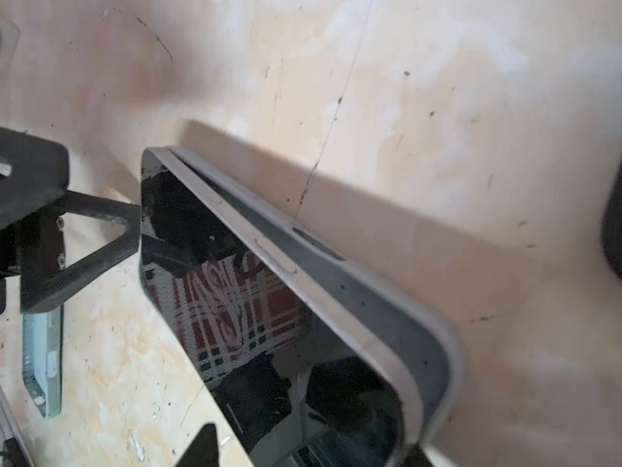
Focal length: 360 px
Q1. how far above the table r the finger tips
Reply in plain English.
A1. The tips are 2.9 centimeters up.

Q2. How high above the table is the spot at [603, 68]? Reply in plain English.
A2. It's 0.0 centimeters up.

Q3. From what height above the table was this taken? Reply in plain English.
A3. It's 9.8 centimeters up.

